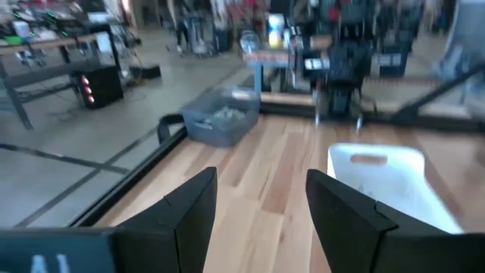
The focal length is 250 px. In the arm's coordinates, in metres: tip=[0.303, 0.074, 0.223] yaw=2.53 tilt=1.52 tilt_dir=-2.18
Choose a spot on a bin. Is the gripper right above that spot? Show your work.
Bin: at (220, 125)
Going straight down, the gripper lands: below the image
Offset right in the image ≈ -0.068 m
Offset up in the image ≈ 0.420 m
Image right, in the arm's axes = (cos(yaw), sin(yaw)) = (cos(2.53), sin(2.53)) = (-0.819, 0.574)
Image up, in the arm's axes = (-sin(yaw), cos(yaw)) = (-0.574, -0.819)
Move = offset right × image right + offset up × image up = -0.068 × (-0.819, 0.574) + 0.420 × (-0.574, -0.819) = (-0.185, -0.383) m
Target = tip + move = (0.303, 0.074) + (-0.185, -0.383) = (0.118, -0.309) m
Length of the move = √((-0.185)² + (-0.383)²) = 0.425 m
Lined up (within 0.02 m)? 0.425 ≥ 0.02, so no
